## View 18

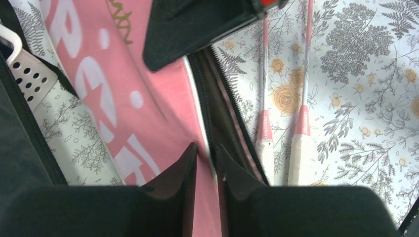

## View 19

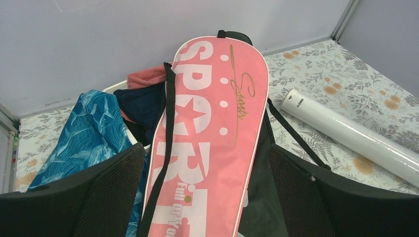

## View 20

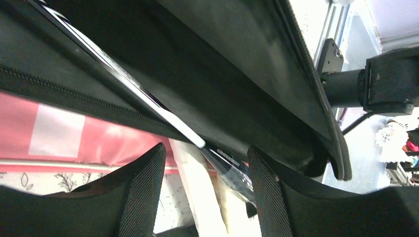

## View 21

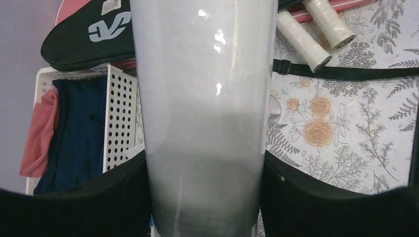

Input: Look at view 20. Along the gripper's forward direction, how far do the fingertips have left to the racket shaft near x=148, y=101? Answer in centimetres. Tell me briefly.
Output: 4.1 cm or so.
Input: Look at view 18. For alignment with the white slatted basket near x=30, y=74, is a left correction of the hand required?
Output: yes
